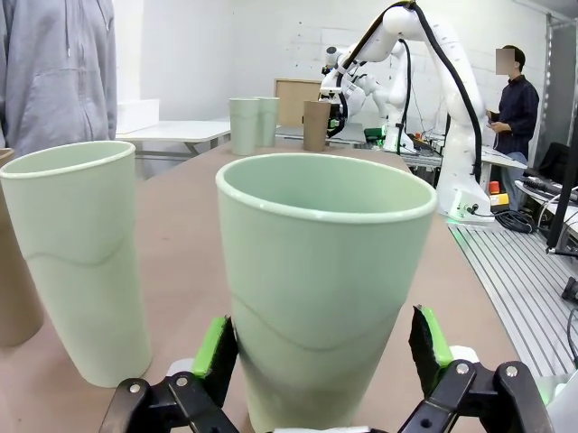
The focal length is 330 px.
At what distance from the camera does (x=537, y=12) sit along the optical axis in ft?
7.79

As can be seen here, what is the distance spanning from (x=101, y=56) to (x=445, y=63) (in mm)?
941

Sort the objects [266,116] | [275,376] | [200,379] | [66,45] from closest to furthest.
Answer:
[200,379] → [275,376] → [66,45] → [266,116]

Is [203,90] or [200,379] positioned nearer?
[200,379]

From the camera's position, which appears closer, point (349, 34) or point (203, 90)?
point (203, 90)

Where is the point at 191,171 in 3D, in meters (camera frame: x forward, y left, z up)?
(0.735, 0.247, 0.145)

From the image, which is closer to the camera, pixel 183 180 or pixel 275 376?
pixel 275 376

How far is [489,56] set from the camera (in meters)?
2.83

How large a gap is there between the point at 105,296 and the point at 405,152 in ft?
6.93

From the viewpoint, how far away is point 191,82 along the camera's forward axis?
2.49m

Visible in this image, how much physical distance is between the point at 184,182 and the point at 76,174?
0.55 meters

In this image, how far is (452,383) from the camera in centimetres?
8.1

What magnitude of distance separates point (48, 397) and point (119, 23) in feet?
7.51

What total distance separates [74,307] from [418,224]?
0.604ft

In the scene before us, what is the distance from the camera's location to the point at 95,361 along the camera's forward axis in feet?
0.59

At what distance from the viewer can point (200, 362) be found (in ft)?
0.34

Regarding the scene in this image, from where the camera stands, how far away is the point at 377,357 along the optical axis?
0.439 ft

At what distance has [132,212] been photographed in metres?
0.17

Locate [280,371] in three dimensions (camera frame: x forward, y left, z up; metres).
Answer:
(0.124, 0.007, -0.056)

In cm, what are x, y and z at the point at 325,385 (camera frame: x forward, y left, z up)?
(12.5, -1.2, -6.3)

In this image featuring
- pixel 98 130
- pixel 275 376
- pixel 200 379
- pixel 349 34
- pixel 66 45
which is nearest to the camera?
pixel 200 379

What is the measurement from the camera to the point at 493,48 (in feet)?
9.10

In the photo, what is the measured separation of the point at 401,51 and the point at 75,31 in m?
1.82
